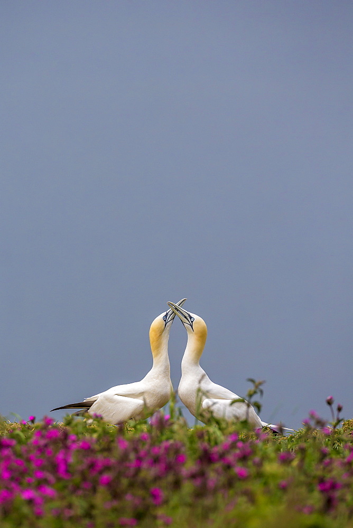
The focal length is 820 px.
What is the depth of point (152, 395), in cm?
359.1
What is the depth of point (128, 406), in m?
3.48
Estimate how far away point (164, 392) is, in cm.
361.3
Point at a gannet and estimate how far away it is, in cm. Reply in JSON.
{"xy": [141, 389], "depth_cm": 358.6}
